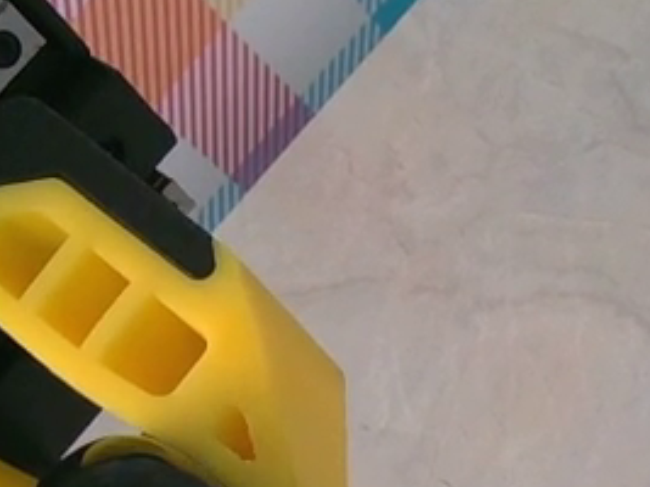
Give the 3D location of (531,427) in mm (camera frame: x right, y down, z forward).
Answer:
(101, 90, 455)

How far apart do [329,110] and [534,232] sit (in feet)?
0.841

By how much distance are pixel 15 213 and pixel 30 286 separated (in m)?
0.010

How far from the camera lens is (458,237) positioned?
56.8cm

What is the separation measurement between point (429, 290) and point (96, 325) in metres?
0.445

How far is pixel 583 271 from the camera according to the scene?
0.491m

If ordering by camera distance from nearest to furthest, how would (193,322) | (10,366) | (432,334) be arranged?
(193,322) < (10,366) < (432,334)

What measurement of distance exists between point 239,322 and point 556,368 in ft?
1.234

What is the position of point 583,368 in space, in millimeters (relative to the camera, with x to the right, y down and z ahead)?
(126, 61, 455)

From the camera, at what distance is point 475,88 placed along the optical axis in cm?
64.2

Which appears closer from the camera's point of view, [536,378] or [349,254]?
[536,378]

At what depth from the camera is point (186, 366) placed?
0.398 ft

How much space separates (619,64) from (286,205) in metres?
0.257

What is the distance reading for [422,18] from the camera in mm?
732

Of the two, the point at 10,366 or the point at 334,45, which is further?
the point at 334,45

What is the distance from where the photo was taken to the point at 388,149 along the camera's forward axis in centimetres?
66.4

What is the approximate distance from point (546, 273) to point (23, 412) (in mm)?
383

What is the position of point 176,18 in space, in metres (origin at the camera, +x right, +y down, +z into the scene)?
(-0.109, -0.164, 0.744)

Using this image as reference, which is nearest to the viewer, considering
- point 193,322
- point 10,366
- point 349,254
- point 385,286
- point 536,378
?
point 193,322

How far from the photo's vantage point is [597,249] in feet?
1.620

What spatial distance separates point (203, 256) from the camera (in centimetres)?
12.0

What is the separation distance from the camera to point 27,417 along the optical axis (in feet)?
0.541

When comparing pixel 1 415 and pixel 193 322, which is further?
pixel 1 415
